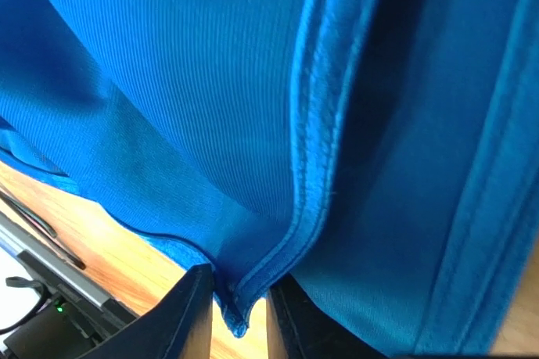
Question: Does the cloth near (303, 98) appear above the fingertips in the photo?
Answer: Yes.

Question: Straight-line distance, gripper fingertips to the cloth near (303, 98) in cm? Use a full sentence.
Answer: The distance separating the cloth from the fingertips is 7.5 centimetres.

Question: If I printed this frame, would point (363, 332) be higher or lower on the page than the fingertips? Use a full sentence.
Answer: In the frame, point (363, 332) appears lower than the fingertips.

